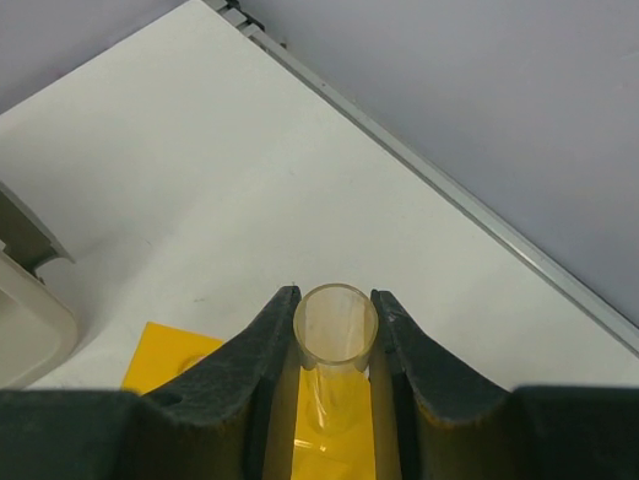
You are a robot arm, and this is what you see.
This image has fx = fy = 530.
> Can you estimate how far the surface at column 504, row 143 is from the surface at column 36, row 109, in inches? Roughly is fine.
~15 inches
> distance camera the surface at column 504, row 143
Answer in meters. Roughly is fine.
~0.38 meters
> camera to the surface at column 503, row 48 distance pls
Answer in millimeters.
~330 millimeters
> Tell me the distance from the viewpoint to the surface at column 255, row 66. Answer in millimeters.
~458 millimeters
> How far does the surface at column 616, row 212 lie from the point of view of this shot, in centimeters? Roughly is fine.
~35 centimeters
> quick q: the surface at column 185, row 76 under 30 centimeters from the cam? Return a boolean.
false
